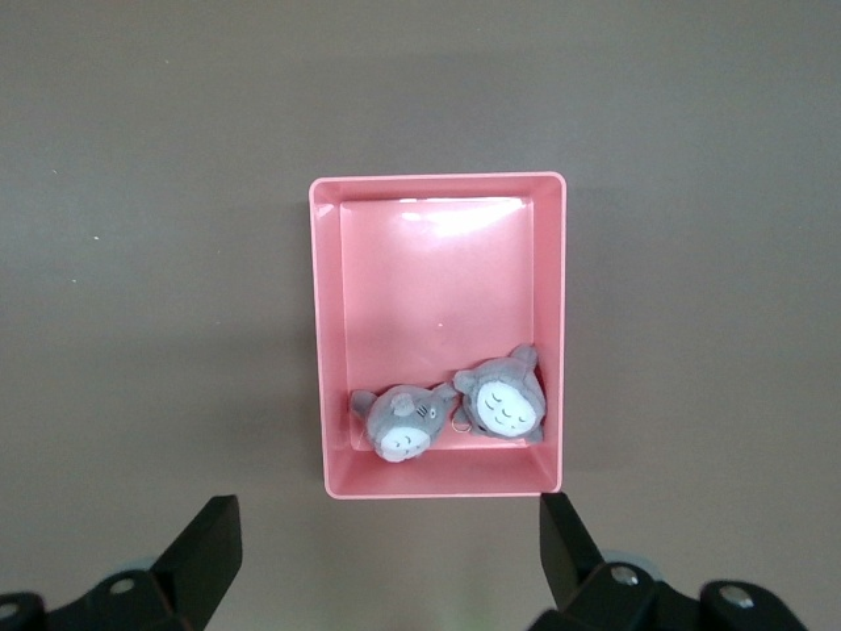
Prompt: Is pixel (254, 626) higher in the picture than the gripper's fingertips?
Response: No.

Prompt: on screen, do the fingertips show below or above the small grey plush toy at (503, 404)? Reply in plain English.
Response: The fingertips appear below the small grey plush toy at (503, 404) in the camera image.

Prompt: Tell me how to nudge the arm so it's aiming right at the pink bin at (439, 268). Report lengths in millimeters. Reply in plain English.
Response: For a straight-on approach to the pink bin, shift the end effector 33 millimetres to the right and 66 millimetres up.

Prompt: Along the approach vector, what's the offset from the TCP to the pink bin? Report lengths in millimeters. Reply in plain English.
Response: To be level with the pink bin, the gripper must still advance 430 millimetres.

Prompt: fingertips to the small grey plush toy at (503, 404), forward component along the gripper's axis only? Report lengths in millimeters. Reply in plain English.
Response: Looking down the gripper's axis, the fingertips are behind the small grey plush toy at (503, 404) by 361 millimetres.

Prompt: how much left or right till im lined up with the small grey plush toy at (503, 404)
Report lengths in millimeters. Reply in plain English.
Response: Taken left-right from the claw, the small grey plush toy at (503, 404) is located 98 millimetres to the right.

